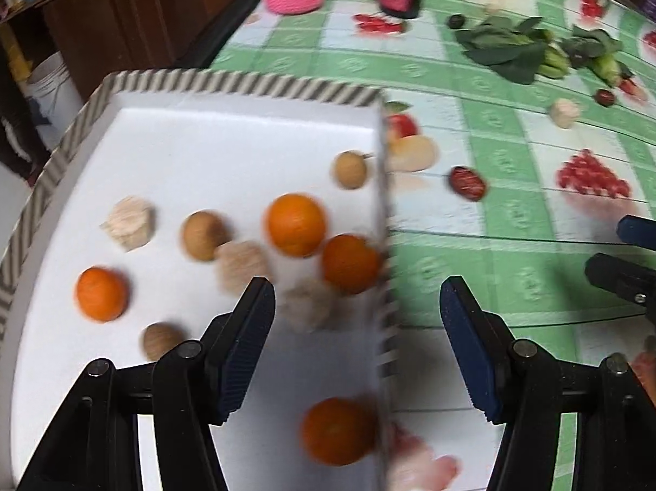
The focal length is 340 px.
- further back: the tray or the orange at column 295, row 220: the tray
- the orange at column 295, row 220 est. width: 3 cm
